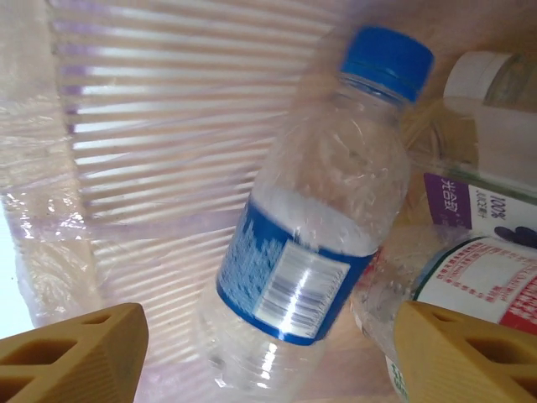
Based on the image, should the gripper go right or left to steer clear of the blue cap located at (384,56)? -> Left
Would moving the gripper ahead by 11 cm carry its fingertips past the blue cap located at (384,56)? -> Yep
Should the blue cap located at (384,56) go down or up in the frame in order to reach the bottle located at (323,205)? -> Down
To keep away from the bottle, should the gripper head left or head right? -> Left
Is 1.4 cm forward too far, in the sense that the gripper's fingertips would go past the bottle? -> Nope
